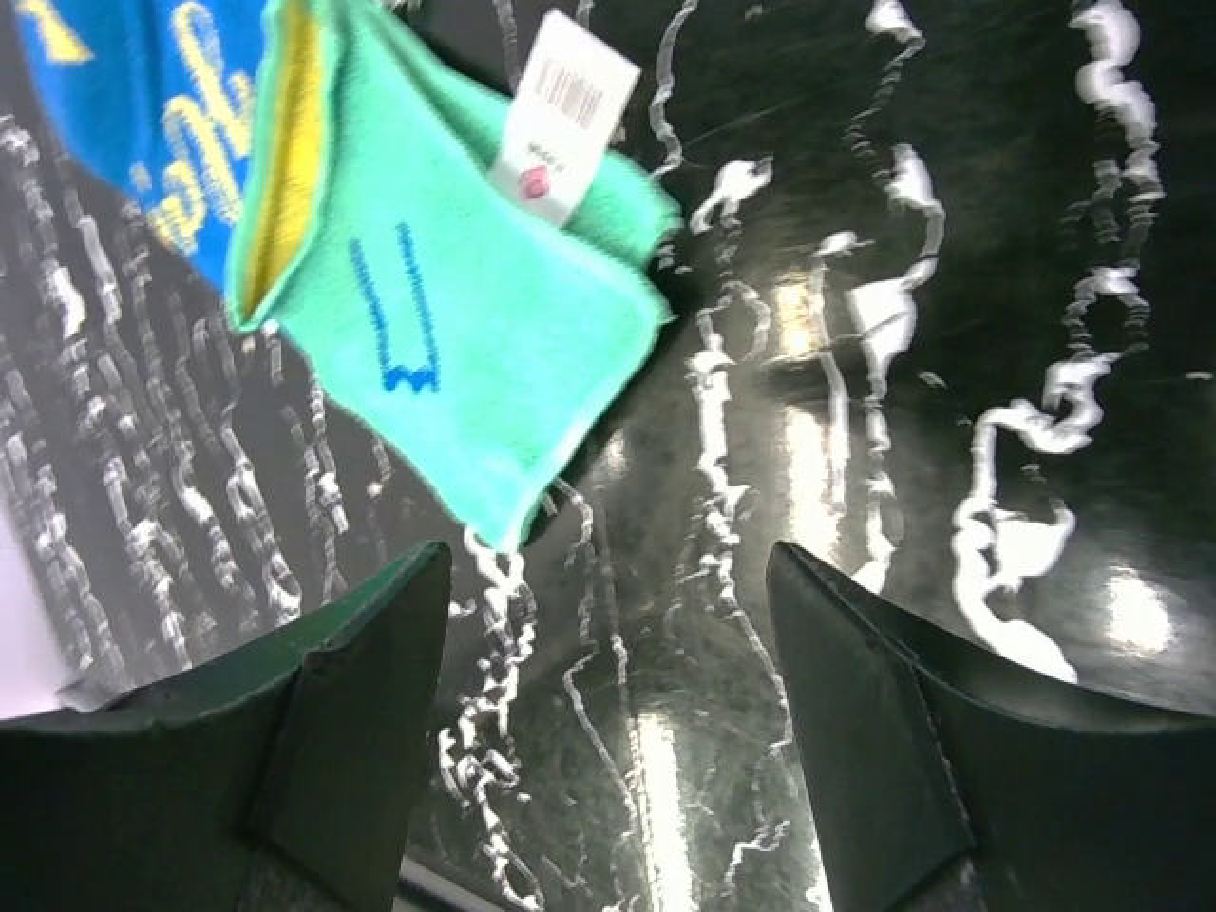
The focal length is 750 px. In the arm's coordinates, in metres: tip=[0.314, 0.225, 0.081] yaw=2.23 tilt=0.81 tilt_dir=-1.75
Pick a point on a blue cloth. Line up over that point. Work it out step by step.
Blue cloth: at (141, 80)
Spot straight below the gripper: (754, 472)
Gap right in the image ≈ -0.248 m
Gap up in the image ≈ 0.121 m
Image right, in the arm's axes = (cos(yaw), sin(yaw)) = (cos(2.23), sin(2.23)) = (-0.612, 0.790)
Image up, in the arm's axes = (-sin(yaw), cos(yaw)) = (-0.790, -0.612)
Move = gap right * image right + gap up * image up = -0.248 * (-0.612, 0.790) + 0.121 * (-0.790, -0.612) = (0.056, -0.270) m
New position = tip + move = (0.314, 0.225) + (0.056, -0.270) = (0.370, -0.045) m
Distance to move = sqrt(0.056^2 + (-0.270)^2) = 0.276 m
Lined up before the move (within 0.02 m)? 0.276 >= 0.02, so no
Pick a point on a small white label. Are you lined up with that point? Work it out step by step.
Small white label: at (576, 84)
Spot straight below the gripper: (754, 472)
Gap right in the image ≈ -0.053 m
Gap up in the image ≈ 0.100 m
Image right, in the arm's axes = (cos(yaw), sin(yaw)) = (cos(2.23), sin(2.23)) = (-0.612, 0.790)
Image up, in the arm's axes = (-sin(yaw), cos(yaw)) = (-0.790, -0.612)
Move = gap right * image right + gap up * image up = -0.053 * (-0.612, 0.790) + 0.100 * (-0.790, -0.612) = (-0.047, -0.103) m
New position = tip + move = (0.314, 0.225) + (-0.047, -0.103) = (0.267, 0.122) m
Distance to move = sqrt((-0.047)^2 + (-0.103)^2) = 0.113 m
Lined up (within 0.02 m)? 0.113 >= 0.02, so no
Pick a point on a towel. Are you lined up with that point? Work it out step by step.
Towel: at (479, 331)
Spot straight below the gripper: (754, 472)
Gap right in the image ≈ -0.092 m
Gap up in the image ≈ 0.033 m
Image right, in the arm's axes = (cos(yaw), sin(yaw)) = (cos(2.23), sin(2.23)) = (-0.612, 0.790)
Image up, in the arm's axes = (-sin(yaw), cos(yaw)) = (-0.790, -0.612)
Move = gap right * image right + gap up * image up = -0.092 * (-0.612, 0.790) + 0.033 * (-0.790, -0.612) = (0.030, -0.093) m
New position = tip + move = (0.314, 0.225) + (0.030, -0.093) = (0.344, 0.132) m
Distance to move = sqrt(0.030^2 + (-0.093)^2) = 0.098 m
Lined up (within 0.02 m)? 0.098 >= 0.02, so no
